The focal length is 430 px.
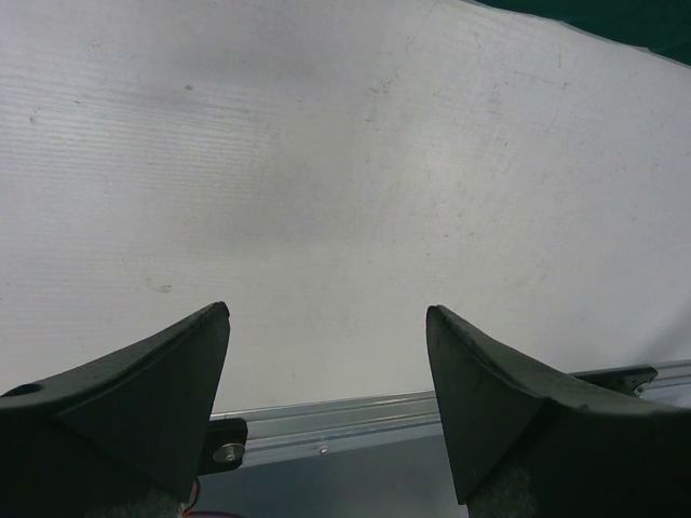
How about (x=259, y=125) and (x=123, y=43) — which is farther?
(x=259, y=125)

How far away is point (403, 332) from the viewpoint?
384 mm

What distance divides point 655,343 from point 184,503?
66.8 centimetres

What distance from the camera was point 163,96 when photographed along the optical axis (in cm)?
21.3

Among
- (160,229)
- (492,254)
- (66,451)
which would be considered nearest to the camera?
(66,451)

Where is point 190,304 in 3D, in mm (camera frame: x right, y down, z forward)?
(-105, 28, 292)

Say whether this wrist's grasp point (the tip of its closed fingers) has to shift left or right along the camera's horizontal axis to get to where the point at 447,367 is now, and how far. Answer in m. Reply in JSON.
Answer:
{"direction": "right", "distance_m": 0.034}

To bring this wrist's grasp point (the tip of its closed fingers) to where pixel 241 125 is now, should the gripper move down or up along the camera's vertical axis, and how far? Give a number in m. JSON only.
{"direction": "up", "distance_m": 0.093}

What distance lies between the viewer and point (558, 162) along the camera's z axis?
325mm

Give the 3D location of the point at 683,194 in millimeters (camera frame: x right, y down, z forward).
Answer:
(326, -66, 401)

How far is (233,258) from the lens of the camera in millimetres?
282

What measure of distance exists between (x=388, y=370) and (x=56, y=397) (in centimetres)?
36.5

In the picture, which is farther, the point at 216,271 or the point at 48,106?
the point at 216,271

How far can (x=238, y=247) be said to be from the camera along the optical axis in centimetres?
27.9

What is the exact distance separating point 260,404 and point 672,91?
41.7 centimetres

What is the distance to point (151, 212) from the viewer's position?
246 millimetres

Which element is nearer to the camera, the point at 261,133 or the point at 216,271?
the point at 261,133

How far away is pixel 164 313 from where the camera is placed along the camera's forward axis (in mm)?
290

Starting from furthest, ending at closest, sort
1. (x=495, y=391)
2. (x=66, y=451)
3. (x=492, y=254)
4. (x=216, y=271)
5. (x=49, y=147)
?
(x=492, y=254) > (x=216, y=271) > (x=49, y=147) > (x=495, y=391) > (x=66, y=451)

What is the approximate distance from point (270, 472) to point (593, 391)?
43.8 cm

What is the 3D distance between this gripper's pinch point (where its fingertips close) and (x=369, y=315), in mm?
211

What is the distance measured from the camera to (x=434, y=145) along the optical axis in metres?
0.28

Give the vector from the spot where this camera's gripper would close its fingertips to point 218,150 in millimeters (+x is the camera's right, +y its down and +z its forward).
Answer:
(-65, -81, 89)

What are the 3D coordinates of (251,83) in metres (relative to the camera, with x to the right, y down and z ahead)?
(-0.049, -0.095, 0.223)

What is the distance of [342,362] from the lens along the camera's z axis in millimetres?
381

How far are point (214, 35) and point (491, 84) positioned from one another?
6.69 inches

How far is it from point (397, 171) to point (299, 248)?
0.278 feet
